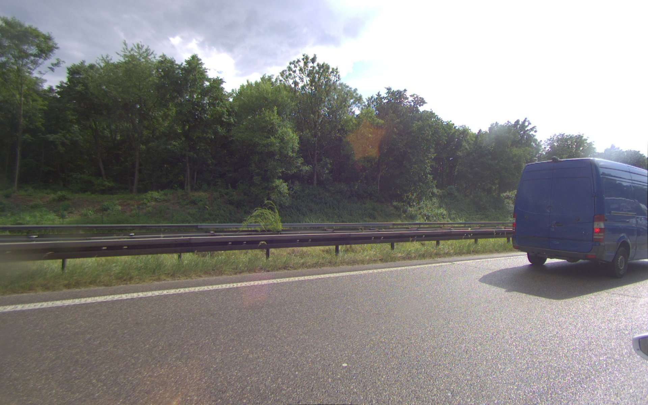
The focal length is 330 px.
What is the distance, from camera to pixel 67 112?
3883 centimetres

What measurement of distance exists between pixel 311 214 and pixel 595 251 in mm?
29751

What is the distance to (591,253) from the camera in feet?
22.2

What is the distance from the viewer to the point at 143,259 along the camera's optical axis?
21.5 ft

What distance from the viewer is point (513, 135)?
63.7 m

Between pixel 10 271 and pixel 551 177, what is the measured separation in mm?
10556

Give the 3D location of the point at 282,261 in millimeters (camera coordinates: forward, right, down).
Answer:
(7541, -999, 1241)

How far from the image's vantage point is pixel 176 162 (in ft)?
145

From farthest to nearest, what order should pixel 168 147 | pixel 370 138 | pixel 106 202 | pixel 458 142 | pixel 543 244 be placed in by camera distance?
1. pixel 458 142
2. pixel 370 138
3. pixel 168 147
4. pixel 106 202
5. pixel 543 244

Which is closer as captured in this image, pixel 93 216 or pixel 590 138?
pixel 93 216

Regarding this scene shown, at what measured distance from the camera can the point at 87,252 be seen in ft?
19.8

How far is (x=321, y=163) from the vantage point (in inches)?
1656

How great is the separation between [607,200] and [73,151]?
57.2 meters

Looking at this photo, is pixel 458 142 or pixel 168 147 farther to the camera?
pixel 458 142

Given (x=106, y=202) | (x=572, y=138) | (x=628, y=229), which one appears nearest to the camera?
(x=628, y=229)

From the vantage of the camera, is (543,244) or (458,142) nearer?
(543,244)

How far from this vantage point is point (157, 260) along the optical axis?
655cm

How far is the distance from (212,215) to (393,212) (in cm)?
2229

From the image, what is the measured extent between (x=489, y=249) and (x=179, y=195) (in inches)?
1192

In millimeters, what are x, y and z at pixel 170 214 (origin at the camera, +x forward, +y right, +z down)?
(28377, -13286, 806)

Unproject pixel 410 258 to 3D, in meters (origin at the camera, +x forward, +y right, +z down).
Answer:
(9.19, 2.34, 1.43)

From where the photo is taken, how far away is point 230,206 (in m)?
33.3

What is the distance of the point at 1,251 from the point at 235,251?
4.52m
